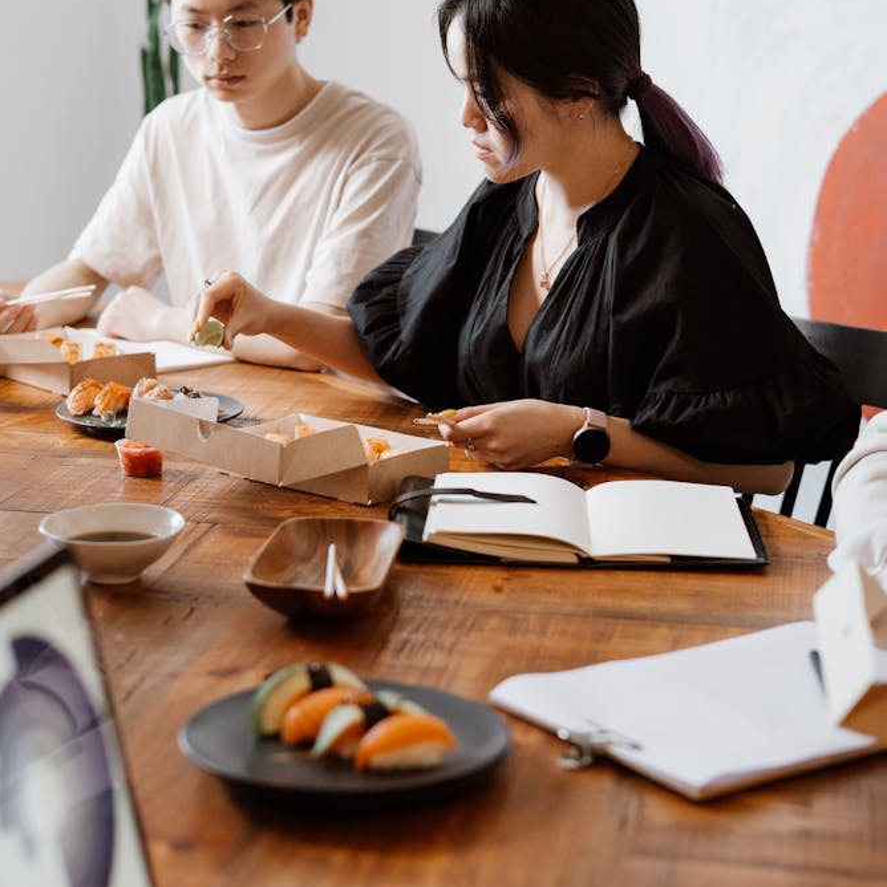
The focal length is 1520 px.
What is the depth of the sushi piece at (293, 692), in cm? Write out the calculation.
Opposite edges: (255, 726), (356, 675)
Actual span ≈ 8.3 cm
Span in the image = √((356 − 255)² + (726 − 675)²) = 113 px
Depth = focal length × actual span / span in the image = 1520 × 8.3 / 113 = 111.6 cm
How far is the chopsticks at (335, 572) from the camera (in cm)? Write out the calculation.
Opposite edges: (331, 543), (340, 601)
Actual span ≈ 5.3 cm
Span in the image = √((340 − 331)² + (601 − 543)²) = 59 px
Depth = focal length × actual span / span in the image = 1520 × 5.3 / 59 = 136.5 cm
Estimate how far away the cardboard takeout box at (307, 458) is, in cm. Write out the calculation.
Opposite edges: (127, 412), (443, 472)
Actual span ≈ 38.0 cm
Span in the image = √((443 − 127)² + (472 − 412)²) = 322 px
Depth = focal length × actual span / span in the image = 1520 × 38.0 / 322 = 179.4 cm
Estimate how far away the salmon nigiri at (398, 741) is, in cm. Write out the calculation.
Opposite edges: (355, 752), (455, 742)
Actual span ≈ 7.0 cm
Span in the image = √((455 − 355)² + (752 − 742)²) = 100 px
Depth = focal length × actual span / span in the image = 1520 × 7.0 / 100 = 106.4 cm
